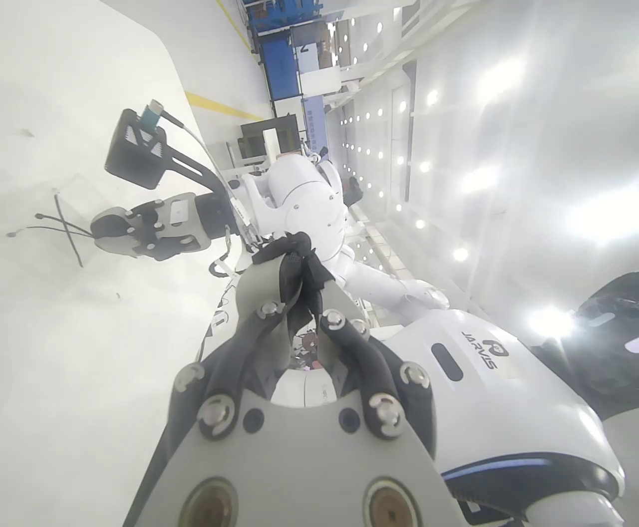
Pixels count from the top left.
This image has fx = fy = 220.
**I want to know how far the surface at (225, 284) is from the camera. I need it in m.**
0.65 m.

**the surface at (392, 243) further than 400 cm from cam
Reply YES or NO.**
YES.

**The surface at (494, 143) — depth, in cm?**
390 cm.

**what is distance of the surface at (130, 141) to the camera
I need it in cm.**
16 cm.

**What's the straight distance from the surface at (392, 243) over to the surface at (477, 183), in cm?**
252 cm.

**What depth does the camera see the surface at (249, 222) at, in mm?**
261 mm.

